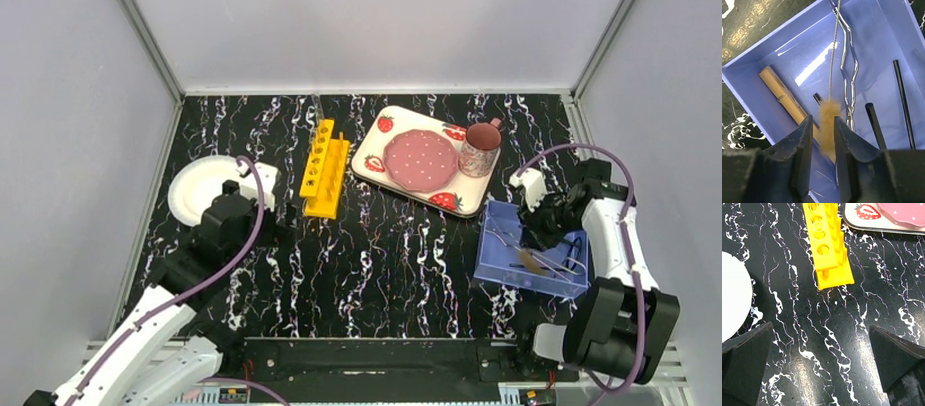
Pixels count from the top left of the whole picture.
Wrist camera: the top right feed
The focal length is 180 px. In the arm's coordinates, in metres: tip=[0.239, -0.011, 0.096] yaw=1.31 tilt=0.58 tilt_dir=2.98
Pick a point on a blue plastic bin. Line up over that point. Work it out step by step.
Blue plastic bin: pixel (746, 81)
Going straight down, the gripper lands at: (827, 93)
Error right in the image ≈ -0.081 m
Error up in the image ≈ 0.024 m
Image right, in the arm's axes = (cos(yaw), sin(yaw)) = (cos(1.31), sin(1.31)) = (0.258, 0.966)
Image up, in the arm's axes = (-sin(yaw), cos(yaw)) = (-0.966, 0.258)
Move = error right · image right + error up · image up = -0.081 · (0.258, 0.966) + 0.024 · (-0.966, 0.258) = (-0.044, -0.072) m
Goal = tip + move = (0.239, -0.011) + (-0.044, -0.072) = (0.195, -0.083) m
Length of the move = √((-0.044)² + (-0.072)²) = 0.084 m
Lined up before the move (within 0.02 m)? 0.084 ≥ 0.02, so no
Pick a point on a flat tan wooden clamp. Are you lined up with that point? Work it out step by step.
Flat tan wooden clamp: pixel (782, 96)
Going straight down, the gripper lands at: (827, 93)
Error right in the image ≈ -0.054 m
Error up in the image ≈ -0.001 m
Image right, in the arm's axes = (cos(yaw), sin(yaw)) = (cos(1.31), sin(1.31)) = (0.258, 0.966)
Image up, in the arm's axes = (-sin(yaw), cos(yaw)) = (-0.966, 0.258)
Move = error right · image right + error up · image up = -0.054 · (0.258, 0.966) + (-0.001) · (-0.966, 0.258) = (-0.013, -0.052) m
Goal = tip + move = (0.239, -0.011) + (-0.013, -0.052) = (0.226, -0.063) m
Length of the move = √((-0.013)² + (-0.052)²) = 0.054 m
Lined up (within 0.02 m)? 0.054 ≥ 0.02, so no
